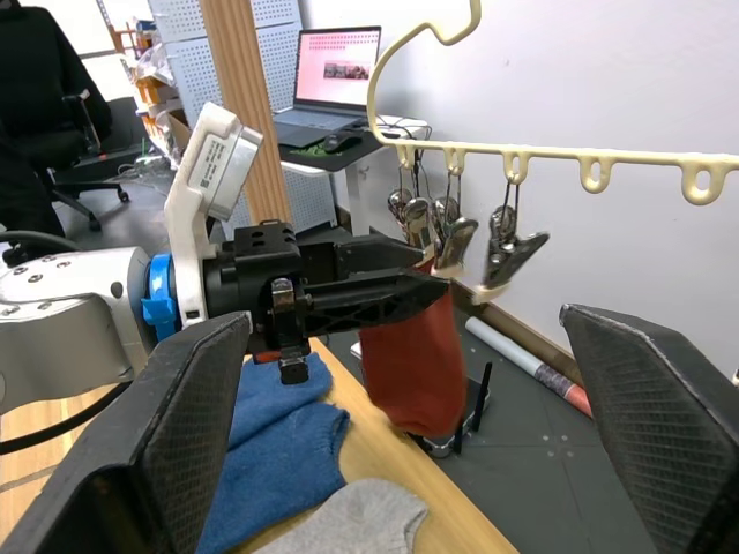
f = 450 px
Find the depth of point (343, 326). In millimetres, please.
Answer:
211 millimetres
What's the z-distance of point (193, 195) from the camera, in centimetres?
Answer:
18.5 centimetres
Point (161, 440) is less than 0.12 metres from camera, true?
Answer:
yes
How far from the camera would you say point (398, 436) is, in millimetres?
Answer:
387 millimetres
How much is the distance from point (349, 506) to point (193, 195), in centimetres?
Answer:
25.8 centimetres
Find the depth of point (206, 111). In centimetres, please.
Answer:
17.8 centimetres
